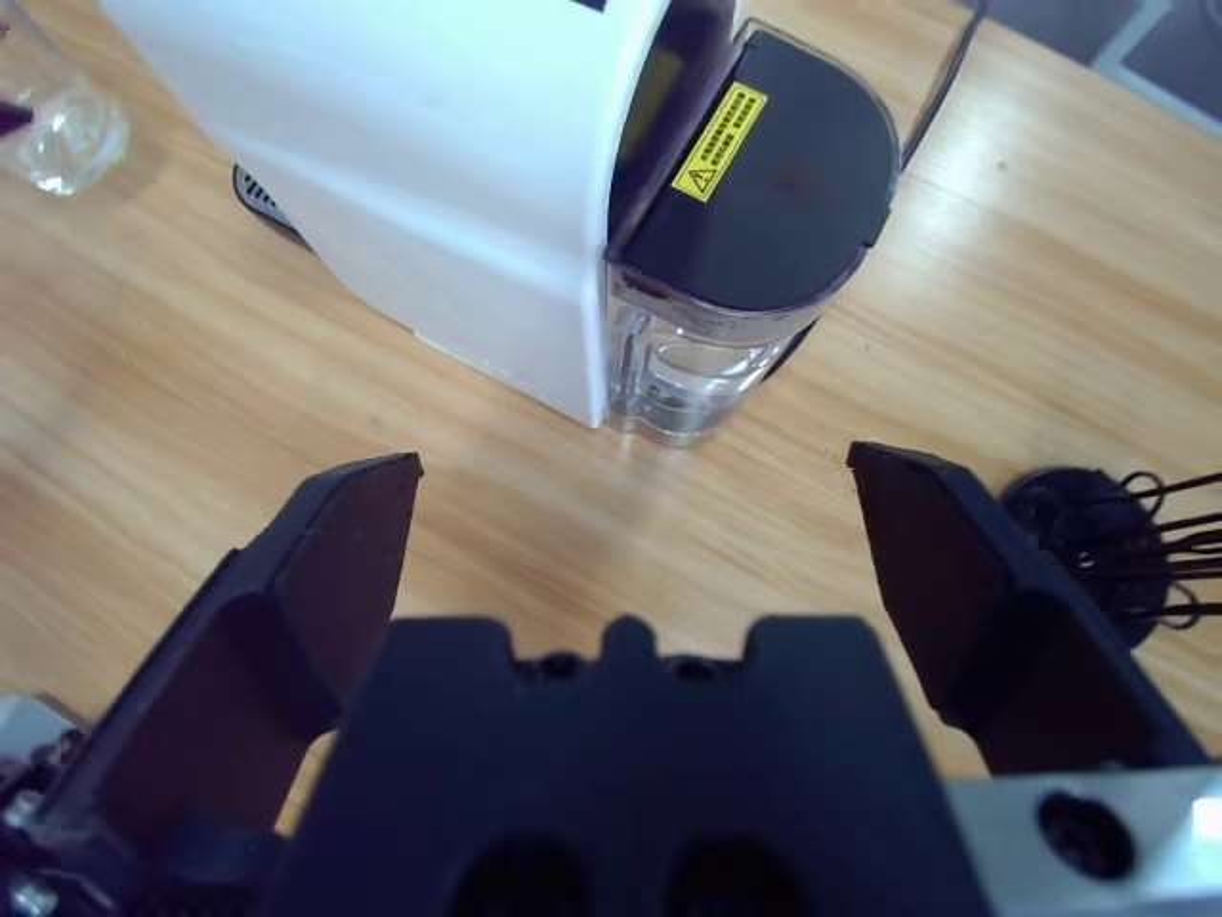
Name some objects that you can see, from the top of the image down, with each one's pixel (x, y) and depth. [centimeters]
- clear glass: [75, 132]; 36.2 cm
- white coffee machine: [631, 209]; 17.2 cm
- clear glass: [673, 384]; 25.1 cm
- black wire rack: [1116, 539]; 32.0 cm

